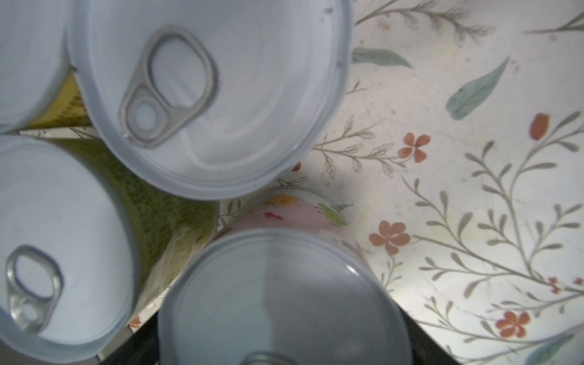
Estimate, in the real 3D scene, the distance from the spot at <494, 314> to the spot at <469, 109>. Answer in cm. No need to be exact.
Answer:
That's roughly 10 centimetres.
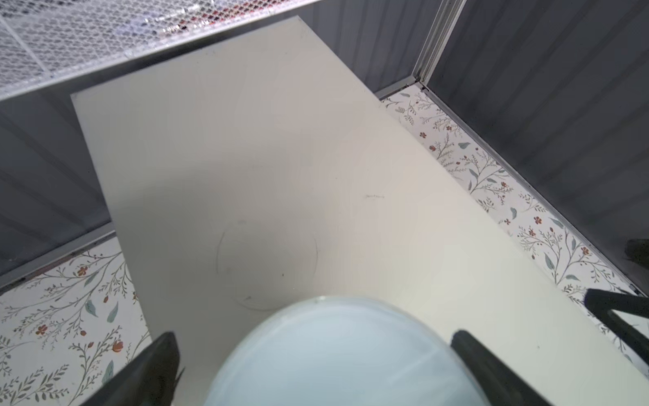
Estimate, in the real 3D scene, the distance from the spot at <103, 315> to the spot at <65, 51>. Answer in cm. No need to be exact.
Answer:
That's roughly 42 centimetres.
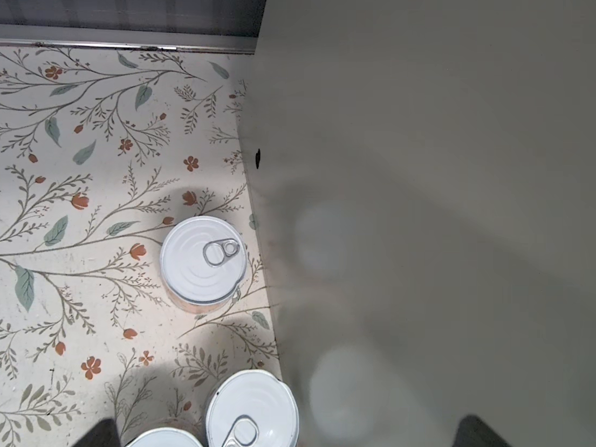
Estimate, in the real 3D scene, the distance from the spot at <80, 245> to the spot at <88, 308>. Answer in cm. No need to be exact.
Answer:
That's roughly 6 centimetres.
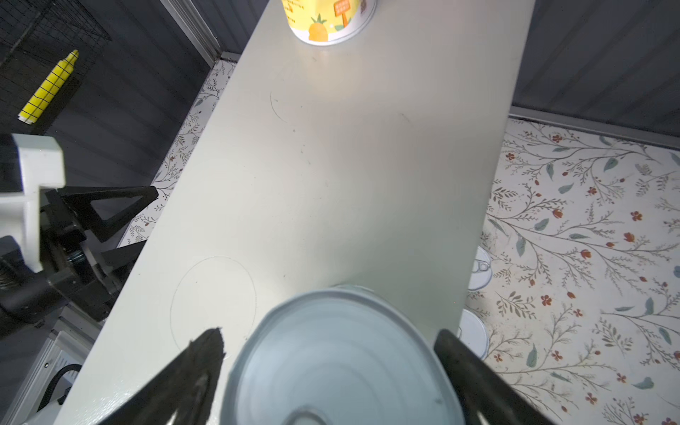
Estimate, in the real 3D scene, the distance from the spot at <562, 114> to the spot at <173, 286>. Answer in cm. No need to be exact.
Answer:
That's roughly 73 centimetres.
